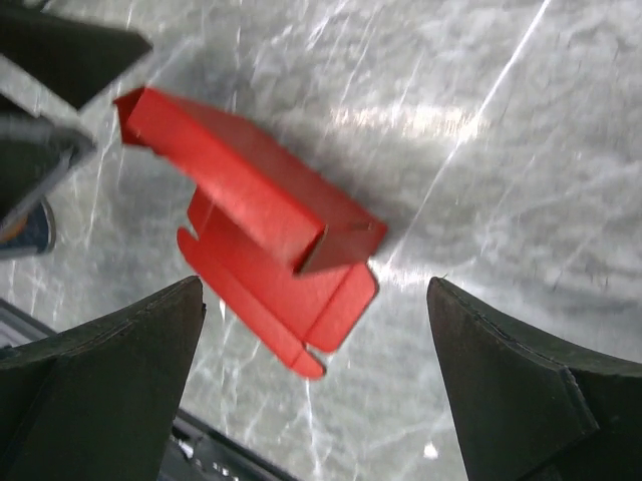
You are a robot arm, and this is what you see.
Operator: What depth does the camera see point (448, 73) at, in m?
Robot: It's about 0.200 m away.
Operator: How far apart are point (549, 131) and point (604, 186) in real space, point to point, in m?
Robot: Best guess: 0.034 m.
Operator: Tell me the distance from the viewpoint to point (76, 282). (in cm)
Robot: Close to 42.2 cm.
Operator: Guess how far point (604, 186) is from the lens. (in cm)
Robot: The camera is 17.4 cm from point (604, 186).
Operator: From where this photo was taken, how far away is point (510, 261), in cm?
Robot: Depth: 19.8 cm.
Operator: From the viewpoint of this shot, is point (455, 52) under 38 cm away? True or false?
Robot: true
